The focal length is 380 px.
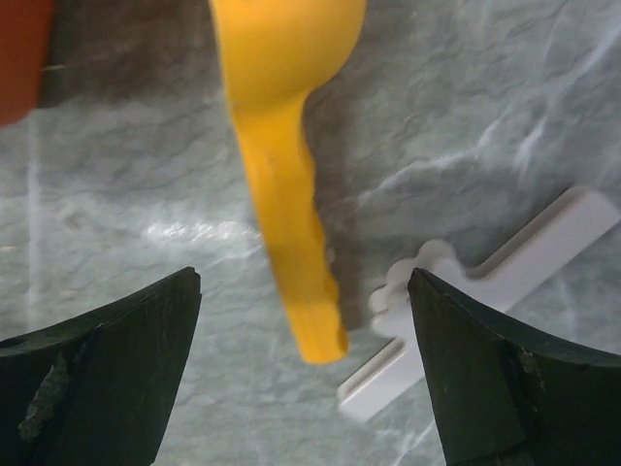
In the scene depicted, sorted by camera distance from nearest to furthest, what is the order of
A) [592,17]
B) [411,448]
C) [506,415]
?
[506,415] → [592,17] → [411,448]

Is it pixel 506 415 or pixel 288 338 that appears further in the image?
pixel 288 338

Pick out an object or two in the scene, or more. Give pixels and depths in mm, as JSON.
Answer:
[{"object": "yellow scoop", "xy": [281, 194], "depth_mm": 135}, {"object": "white clip", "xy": [485, 282], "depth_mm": 162}]

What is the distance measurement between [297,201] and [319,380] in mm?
111

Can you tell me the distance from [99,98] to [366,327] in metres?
0.163

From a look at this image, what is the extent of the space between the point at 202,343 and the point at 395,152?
0.469 feet

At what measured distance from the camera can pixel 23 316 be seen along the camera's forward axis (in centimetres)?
22.7

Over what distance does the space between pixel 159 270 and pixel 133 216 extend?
31 mm

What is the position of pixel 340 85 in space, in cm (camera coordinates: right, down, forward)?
(0.9, -5.7, 15.1)

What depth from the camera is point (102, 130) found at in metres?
0.176

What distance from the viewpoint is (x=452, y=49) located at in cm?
13.9

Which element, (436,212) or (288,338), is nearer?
(436,212)

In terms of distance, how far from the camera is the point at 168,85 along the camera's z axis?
0.536 feet

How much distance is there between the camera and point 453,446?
0.102m

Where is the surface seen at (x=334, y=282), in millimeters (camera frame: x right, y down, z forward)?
(7, 22, 161)

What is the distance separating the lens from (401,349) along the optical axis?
0.184 meters

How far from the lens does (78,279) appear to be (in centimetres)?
20.9

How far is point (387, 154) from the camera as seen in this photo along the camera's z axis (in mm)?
156
